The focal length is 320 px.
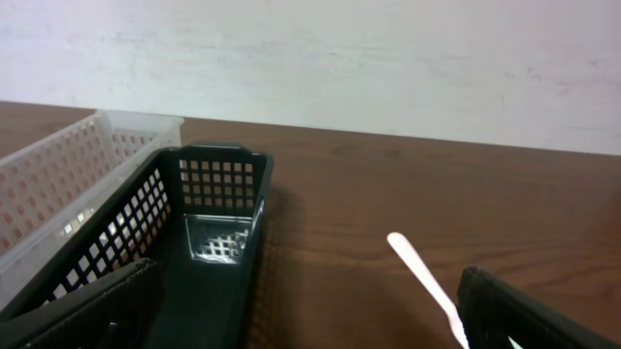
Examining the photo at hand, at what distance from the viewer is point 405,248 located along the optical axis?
0.347m

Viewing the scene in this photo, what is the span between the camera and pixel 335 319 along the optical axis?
27.1 centimetres

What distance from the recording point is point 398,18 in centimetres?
49.1

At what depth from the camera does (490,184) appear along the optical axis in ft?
1.542

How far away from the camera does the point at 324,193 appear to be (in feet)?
1.421

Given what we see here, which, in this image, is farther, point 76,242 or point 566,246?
point 566,246

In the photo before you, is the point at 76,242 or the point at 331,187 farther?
the point at 331,187

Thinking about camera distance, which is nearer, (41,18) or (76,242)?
(76,242)

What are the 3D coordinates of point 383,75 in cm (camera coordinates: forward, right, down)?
(54.0, 13.1, -16.9)

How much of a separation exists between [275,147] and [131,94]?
32.1 cm

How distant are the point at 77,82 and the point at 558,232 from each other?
838 millimetres

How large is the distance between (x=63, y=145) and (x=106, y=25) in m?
0.318

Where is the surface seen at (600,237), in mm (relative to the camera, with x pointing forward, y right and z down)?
(377, 353, 78)

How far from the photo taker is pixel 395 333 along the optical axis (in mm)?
262

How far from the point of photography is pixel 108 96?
625 mm

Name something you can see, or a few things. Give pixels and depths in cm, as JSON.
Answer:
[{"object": "white handle", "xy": [421, 271], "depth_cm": 32.0}, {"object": "white basket", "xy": [58, 184], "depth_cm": 34.3}, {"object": "black basket", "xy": [206, 301], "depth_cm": 28.1}]

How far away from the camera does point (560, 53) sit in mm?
492

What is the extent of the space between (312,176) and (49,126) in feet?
1.648
